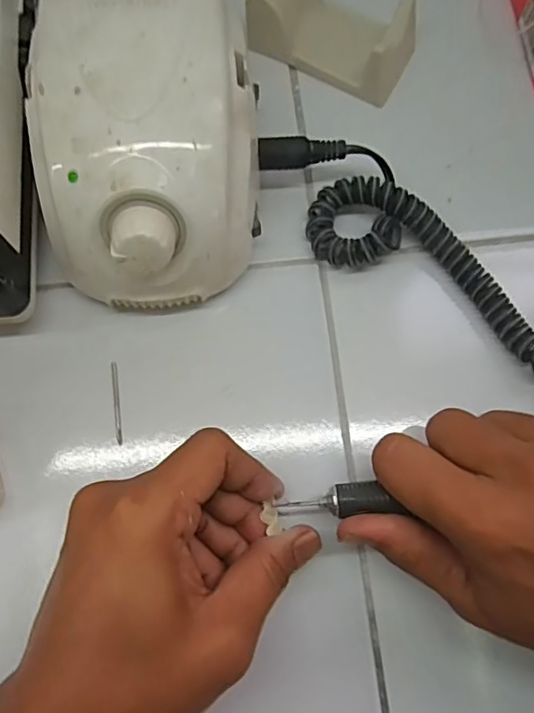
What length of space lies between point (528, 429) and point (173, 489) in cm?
15.2

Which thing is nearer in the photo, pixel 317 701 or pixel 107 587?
pixel 107 587

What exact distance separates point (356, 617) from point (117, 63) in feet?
0.888

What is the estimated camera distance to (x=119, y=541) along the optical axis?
185 millimetres

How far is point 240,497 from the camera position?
240 mm

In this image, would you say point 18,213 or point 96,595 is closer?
point 96,595

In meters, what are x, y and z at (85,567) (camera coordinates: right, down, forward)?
(-0.068, 0.079, 0.188)

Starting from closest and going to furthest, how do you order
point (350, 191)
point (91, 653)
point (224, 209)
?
point (91, 653) → point (224, 209) → point (350, 191)

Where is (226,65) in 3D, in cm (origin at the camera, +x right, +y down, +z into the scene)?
(-1.9, -12.6, 24.3)

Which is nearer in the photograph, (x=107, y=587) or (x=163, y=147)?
(x=107, y=587)

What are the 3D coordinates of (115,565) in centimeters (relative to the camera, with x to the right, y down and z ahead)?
(-5.5, 7.6, 18.3)

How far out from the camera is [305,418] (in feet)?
0.922

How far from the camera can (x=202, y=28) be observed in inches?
9.49

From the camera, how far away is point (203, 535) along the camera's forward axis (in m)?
0.239

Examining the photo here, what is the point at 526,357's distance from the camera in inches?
11.00

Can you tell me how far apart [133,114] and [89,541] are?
0.174 m

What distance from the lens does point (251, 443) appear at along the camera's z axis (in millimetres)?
271

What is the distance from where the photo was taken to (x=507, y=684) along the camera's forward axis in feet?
0.793

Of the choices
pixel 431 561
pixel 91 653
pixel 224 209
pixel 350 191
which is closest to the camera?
pixel 91 653

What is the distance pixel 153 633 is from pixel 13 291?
0.163 meters

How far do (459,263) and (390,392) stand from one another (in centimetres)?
8.0

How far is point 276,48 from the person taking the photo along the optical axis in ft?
1.078

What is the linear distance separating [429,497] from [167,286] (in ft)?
0.504
